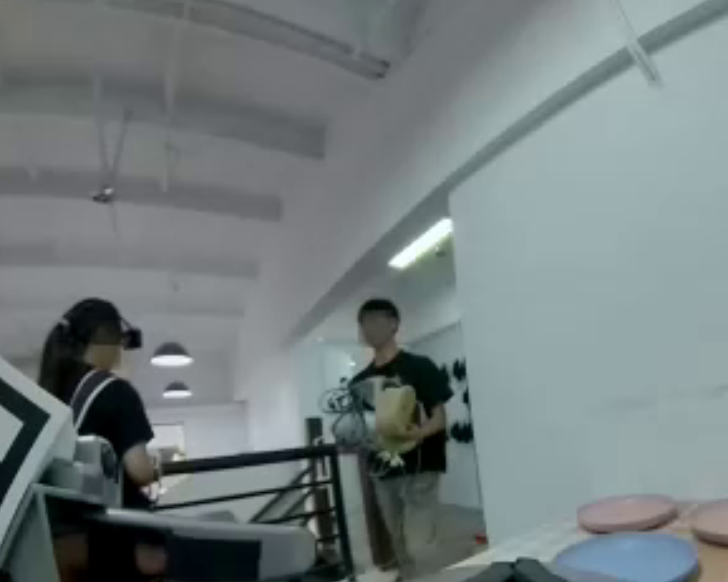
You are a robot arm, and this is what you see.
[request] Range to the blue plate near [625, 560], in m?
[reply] About 0.42 metres from the camera.
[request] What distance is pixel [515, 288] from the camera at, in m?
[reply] Approximately 1.32 metres.
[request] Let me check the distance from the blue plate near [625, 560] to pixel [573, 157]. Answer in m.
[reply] About 1.23 metres, straight-line.
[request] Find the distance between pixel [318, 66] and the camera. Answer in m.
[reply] Maybe 2.97 metres.
